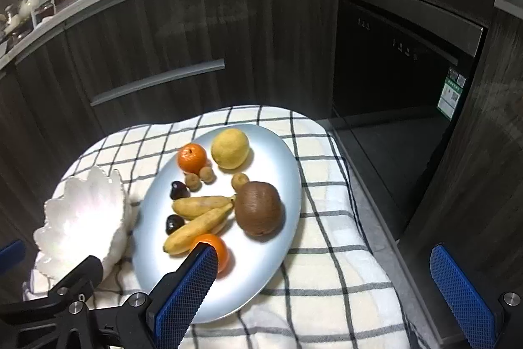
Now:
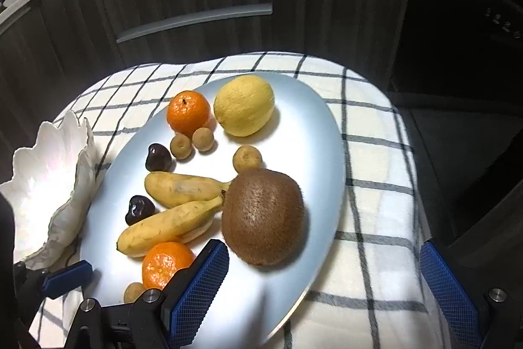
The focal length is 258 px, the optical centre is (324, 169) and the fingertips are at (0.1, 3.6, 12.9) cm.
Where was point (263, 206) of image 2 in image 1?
[259, 198]
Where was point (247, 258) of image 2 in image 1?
[254, 230]
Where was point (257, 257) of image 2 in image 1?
[261, 228]
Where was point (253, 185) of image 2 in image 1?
[252, 189]
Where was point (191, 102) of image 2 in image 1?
[195, 151]
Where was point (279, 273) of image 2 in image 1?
[273, 239]
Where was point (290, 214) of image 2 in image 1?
[274, 202]
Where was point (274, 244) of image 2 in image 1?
[269, 218]
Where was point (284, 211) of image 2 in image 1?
[271, 199]
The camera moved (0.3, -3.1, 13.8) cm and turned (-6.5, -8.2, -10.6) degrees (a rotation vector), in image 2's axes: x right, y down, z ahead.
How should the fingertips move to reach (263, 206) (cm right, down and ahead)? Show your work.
Same point in image 1: (259, 198)
Lens distortion: small
Without the rotation = (259, 198) rotated by (6.5, 8.2, 10.6) degrees = (296, 160)
Parallax in y = 160 - 206 = -46 px
Pixels from centre = 160 - 169 = -9 px
Depth = (focal length * move down - pixels from centre * move ahead) / parallax = (258 * (-3.1) - (-9) * 13.8) / (-46) = (-799.8 - (-124.2)) / (-46) = -675.6 / (-46) = 14.7 cm
Right of the camera: about -3.6 cm
Down from the camera: about 2.2 cm
From the fingertips = (right, down, depth) - fingertips = (-3.6, 2.2, 14.7) - (0.1, 3.6, 12.9) = (-3.7, -1.4, 1.8) cm
If I closed now, would that point be between the fingertips? no
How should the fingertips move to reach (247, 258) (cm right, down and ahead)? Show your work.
Same point in image 1: (254, 230)
Lens distortion: small
Without the rotation = (254, 230) rotated by (6.5, 8.2, 10.6) degrees = (286, 189)
Parallax in y = 189 - 258 = -69 px
Pixels from centre = 189 - 169 = 20 px
Depth = (focal length * move down - pixels from centre * move ahead) / parallax = (258 * (-3.1) - 20 * 13.8) / (-69) = (-799.8 - 276) / (-69) = -1075.8 / (-69) = 15.6 cm
Right of the camera: about -5.1 cm
Down from the camera: about 5.9 cm
From the fingertips = (right, down, depth) - fingertips = (-5.1, 5.9, 15.6) - (0.1, 3.6, 12.9) = (-5.2, 2.3, 2.7) cm
If I closed now, would that point be between the fingertips? no
